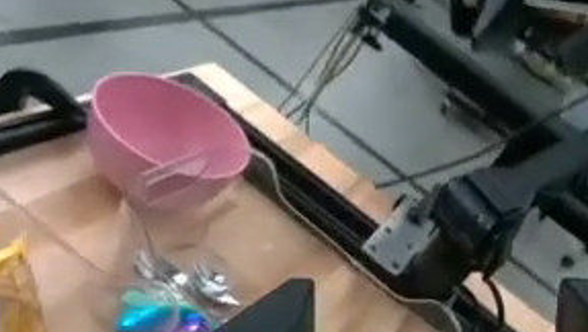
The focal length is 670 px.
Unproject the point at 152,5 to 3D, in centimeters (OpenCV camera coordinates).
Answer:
(-63.8, -73.8, 319.4)

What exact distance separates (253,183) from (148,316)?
264 millimetres

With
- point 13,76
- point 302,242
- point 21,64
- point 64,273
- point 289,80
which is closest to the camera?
point 64,273

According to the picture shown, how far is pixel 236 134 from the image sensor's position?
26.23 inches

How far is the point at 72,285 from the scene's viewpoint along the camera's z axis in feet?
1.697

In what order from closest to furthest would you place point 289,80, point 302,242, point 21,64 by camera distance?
point 302,242 → point 21,64 → point 289,80

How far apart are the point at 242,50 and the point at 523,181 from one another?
104.44 inches

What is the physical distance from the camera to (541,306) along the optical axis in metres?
2.717

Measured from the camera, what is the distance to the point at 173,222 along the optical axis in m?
0.624

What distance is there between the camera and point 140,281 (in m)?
0.532

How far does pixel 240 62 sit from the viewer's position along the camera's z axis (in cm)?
309.1

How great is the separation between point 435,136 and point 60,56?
6.364 ft

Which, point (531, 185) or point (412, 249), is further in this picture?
point (412, 249)

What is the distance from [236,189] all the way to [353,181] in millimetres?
193

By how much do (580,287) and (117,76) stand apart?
589 millimetres

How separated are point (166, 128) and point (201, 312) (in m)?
0.213

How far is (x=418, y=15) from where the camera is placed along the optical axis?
1.139m

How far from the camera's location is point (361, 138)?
310.6 centimetres

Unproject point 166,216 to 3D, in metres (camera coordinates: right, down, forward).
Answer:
(-0.111, 0.046, 0.614)

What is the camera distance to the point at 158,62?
276.8 centimetres

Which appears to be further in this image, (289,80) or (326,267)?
(289,80)

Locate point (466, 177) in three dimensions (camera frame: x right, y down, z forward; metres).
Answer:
(0.176, 0.012, 0.663)

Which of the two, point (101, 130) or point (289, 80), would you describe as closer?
point (101, 130)
